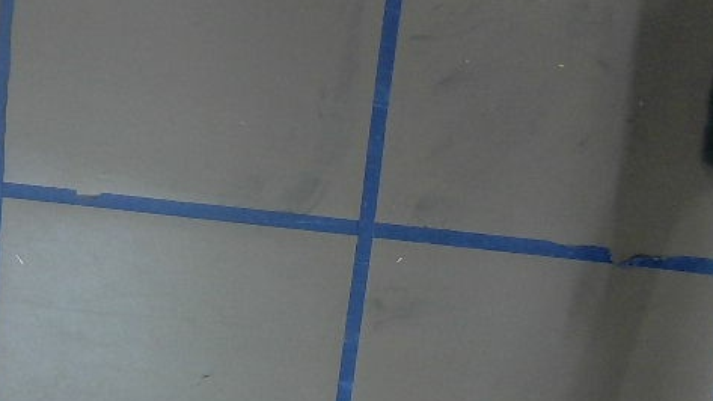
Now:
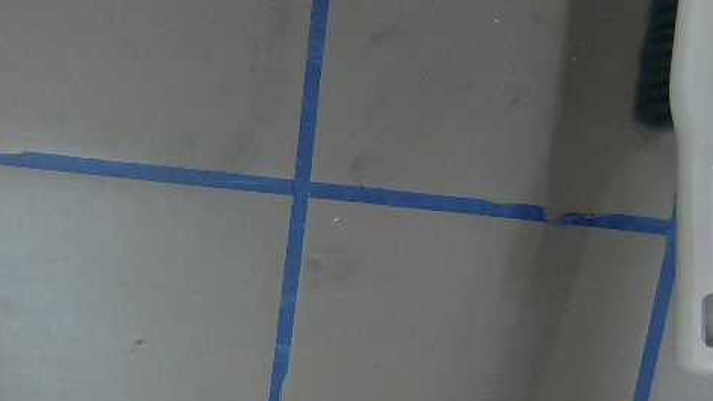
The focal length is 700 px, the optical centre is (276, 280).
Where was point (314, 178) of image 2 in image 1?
[378, 219]
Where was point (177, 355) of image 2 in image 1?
[242, 389]
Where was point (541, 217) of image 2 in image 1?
[608, 259]
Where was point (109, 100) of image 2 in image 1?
[182, 144]
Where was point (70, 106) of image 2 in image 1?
[145, 150]
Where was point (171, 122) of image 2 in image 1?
[240, 165]
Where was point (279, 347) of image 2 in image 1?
[342, 384]
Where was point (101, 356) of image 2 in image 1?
[169, 389]
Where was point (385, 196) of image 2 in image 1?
[449, 237]
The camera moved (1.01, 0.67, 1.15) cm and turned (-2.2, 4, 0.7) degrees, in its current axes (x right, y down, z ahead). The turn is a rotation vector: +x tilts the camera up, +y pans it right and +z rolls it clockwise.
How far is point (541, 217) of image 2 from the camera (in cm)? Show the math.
Match in image 1: (608, 259)
Lens distortion: small
Without the rotation = (608, 259) rotated by (2.2, -4, -0.7) degrees = (550, 229)
Shift in y = 229 - 217 = 12 px
Pixels from centre = 229 - 280 = -51 px
Depth = (focal length · move down - pixels from centre · move ahead) / shift = (700 · 0.67 - (-51) · 1.15) / 12 = (469 - (-58.65)) / 12 = 527.65 / 12 = 44.0 cm
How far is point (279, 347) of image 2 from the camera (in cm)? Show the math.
Match in image 1: (342, 384)
Lens distortion: small
Without the rotation = (342, 384) rotated by (2.2, -4, -0.7) degrees = (294, 356)
Shift in x = 294 - 279 = 15 px
Pixels from centre = 294 - 276 = 18 px
Depth = (focal length · move right - pixels from centre · move ahead) / shift = (700 · 1.01 - 18 · 1.15) / 15 = (707 - 20.7) / 15 = 686.3 / 15 = 45.8 cm
